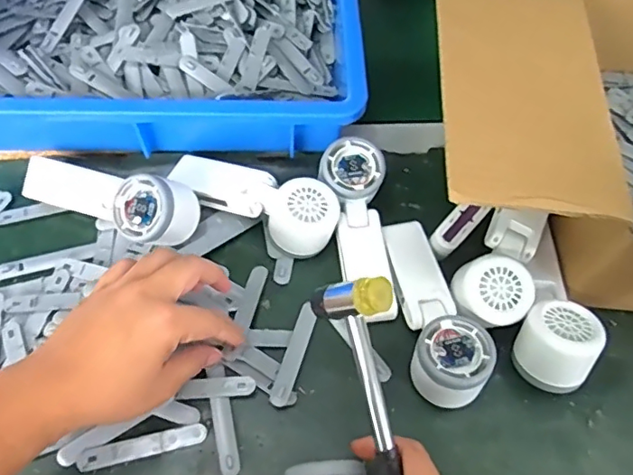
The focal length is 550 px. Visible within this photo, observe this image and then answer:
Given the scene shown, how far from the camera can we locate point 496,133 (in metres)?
0.411

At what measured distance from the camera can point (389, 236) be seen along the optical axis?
503 mm

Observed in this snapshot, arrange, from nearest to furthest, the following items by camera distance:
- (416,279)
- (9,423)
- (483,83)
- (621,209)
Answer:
(9,423)
(621,209)
(483,83)
(416,279)

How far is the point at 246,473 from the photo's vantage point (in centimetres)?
42.1

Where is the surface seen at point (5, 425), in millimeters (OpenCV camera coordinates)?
(-174, 105, 308)

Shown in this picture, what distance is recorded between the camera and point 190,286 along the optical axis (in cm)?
41.0

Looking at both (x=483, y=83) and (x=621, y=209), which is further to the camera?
(x=483, y=83)

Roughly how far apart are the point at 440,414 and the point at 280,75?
360 mm

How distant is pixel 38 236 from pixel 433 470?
40.5 cm

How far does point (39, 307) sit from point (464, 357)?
358 mm

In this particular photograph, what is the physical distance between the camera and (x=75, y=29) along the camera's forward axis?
0.565 metres

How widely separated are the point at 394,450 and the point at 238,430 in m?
0.134

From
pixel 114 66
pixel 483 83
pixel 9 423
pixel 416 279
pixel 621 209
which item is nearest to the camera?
pixel 9 423

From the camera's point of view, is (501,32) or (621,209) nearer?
(621,209)

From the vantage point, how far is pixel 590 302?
0.482 m

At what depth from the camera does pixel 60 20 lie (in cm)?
55.6

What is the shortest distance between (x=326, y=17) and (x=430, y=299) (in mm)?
337

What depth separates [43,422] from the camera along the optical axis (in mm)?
321

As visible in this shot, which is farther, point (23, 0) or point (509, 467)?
point (23, 0)

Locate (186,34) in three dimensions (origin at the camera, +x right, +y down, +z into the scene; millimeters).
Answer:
(-129, -202, 548)

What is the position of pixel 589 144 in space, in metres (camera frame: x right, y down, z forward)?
(0.203, -0.069, 0.411)

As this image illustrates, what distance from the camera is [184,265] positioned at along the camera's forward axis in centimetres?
41.2

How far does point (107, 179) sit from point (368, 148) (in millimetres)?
254
